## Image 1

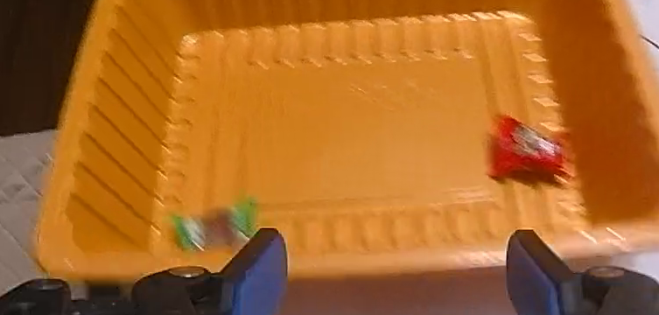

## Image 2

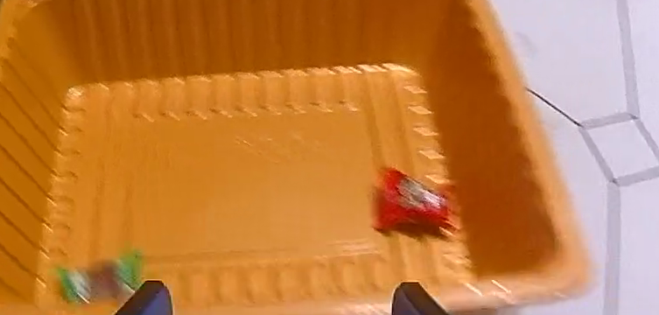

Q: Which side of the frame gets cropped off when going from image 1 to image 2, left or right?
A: left
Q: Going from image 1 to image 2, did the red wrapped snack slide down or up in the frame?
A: down
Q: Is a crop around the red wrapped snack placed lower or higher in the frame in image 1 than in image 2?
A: higher
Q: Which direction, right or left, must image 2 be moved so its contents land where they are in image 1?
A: right
